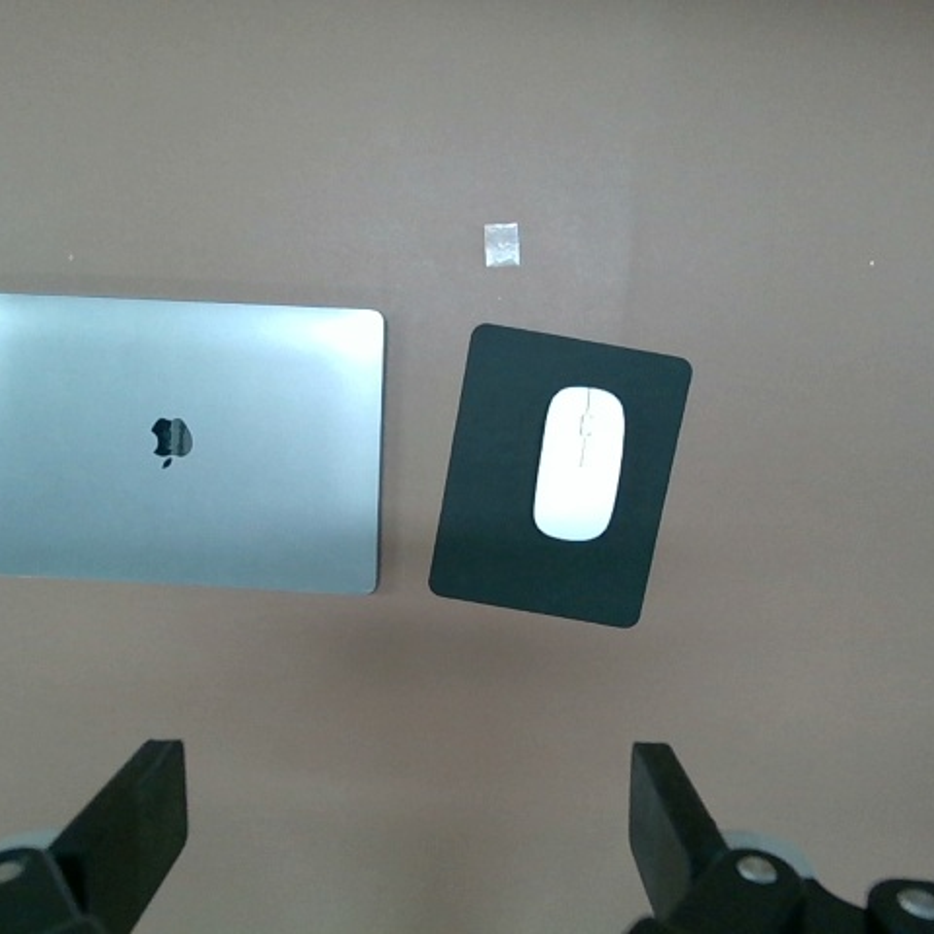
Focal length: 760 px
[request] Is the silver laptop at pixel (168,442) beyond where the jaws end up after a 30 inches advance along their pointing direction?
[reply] no
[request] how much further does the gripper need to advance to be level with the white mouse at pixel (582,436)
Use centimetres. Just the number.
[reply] 40.0
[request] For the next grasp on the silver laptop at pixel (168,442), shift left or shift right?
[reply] left
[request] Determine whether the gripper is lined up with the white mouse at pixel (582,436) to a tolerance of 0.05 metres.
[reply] no
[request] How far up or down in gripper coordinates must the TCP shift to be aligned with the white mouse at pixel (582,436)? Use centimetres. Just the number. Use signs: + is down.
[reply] -5.6
